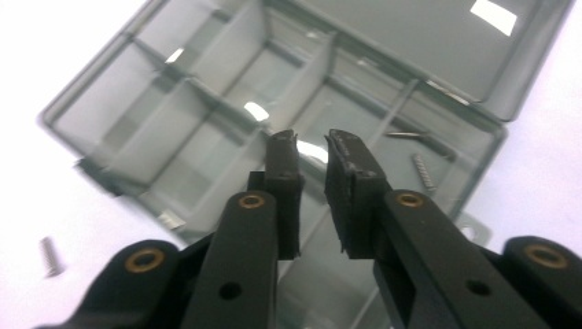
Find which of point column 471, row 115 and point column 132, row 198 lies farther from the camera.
point column 132, row 198
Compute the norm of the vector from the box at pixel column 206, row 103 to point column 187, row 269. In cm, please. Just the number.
13.8
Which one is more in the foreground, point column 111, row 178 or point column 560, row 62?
point column 111, row 178
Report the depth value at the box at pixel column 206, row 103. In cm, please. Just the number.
18.2
